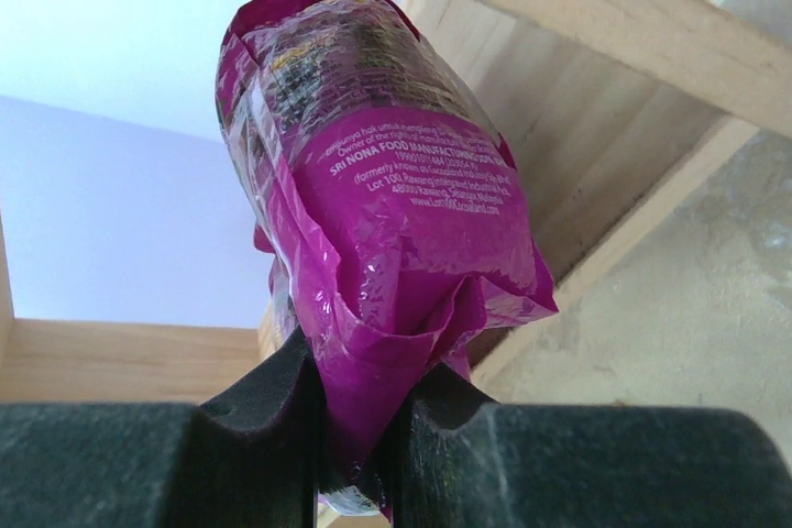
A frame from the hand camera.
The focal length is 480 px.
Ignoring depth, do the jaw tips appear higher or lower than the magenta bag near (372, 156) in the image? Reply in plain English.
In the image, the jaw tips appear lower than the magenta bag near (372, 156).
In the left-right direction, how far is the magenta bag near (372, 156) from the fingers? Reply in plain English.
It comes to 0.4 centimetres right.
